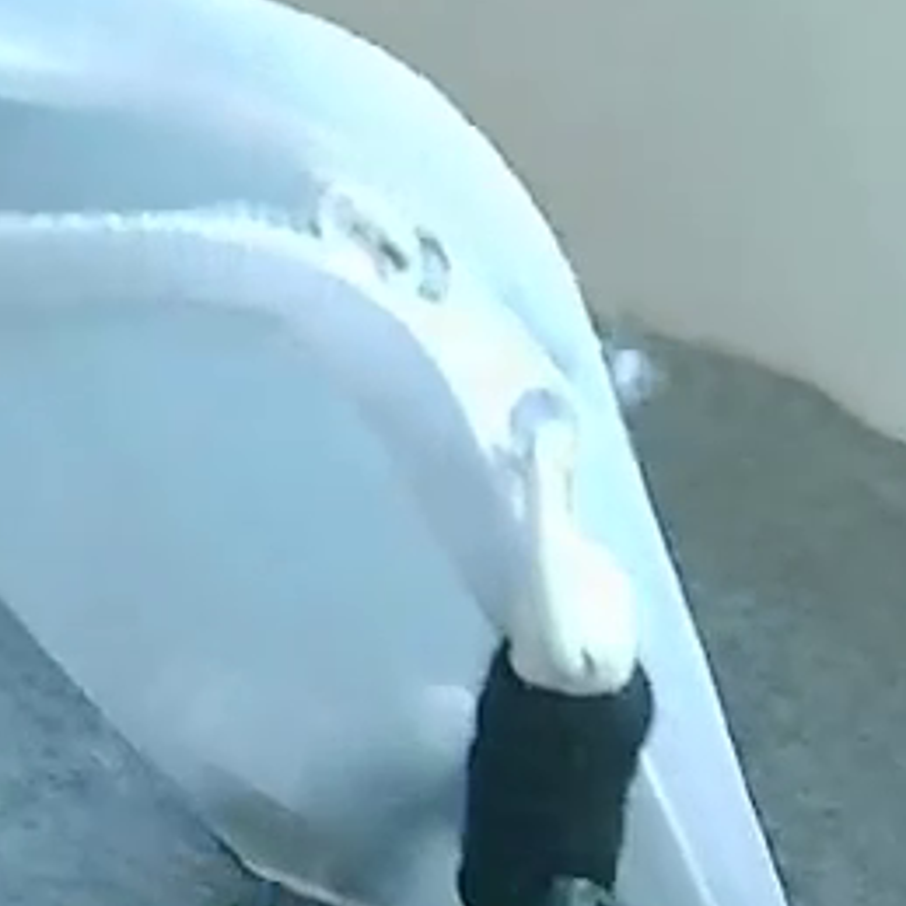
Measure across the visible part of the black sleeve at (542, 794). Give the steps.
True span ≈ 1.5 cm
Edge pixels: (466, 780), (625, 810)
Apparent span = sqrt((625 - 466)^2 + (810 - 780)^2) = 162 px
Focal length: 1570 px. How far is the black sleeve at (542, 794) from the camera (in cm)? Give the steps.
Depth = focal length * true span / apparent span = 1570 * 1.5 / 162 = 14.5 cm
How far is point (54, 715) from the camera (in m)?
0.374
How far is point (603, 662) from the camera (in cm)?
14.0
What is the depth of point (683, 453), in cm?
51.5
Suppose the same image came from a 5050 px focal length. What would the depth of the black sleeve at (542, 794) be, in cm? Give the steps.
Depth = focal length * true span / apparent span = 5050 * 1.5 / 162 = 46.8 cm
